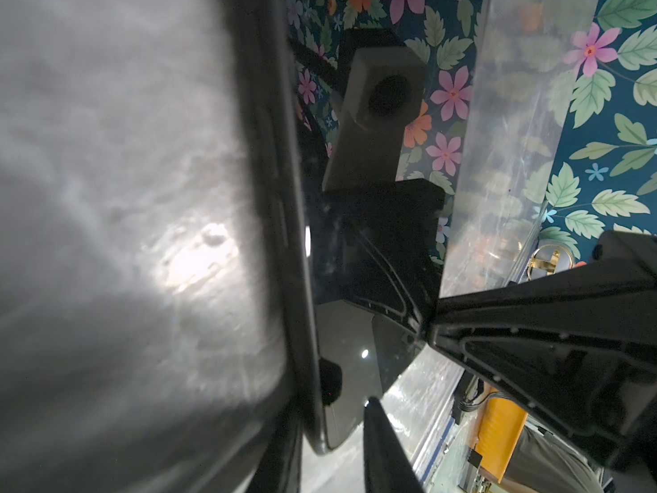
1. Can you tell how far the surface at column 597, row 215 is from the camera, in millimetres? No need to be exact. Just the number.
509
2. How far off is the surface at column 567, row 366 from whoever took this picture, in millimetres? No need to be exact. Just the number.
104
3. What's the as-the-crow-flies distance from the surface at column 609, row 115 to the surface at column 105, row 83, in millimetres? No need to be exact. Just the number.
631
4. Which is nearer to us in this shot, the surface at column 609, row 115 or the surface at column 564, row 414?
surface at column 564, row 414
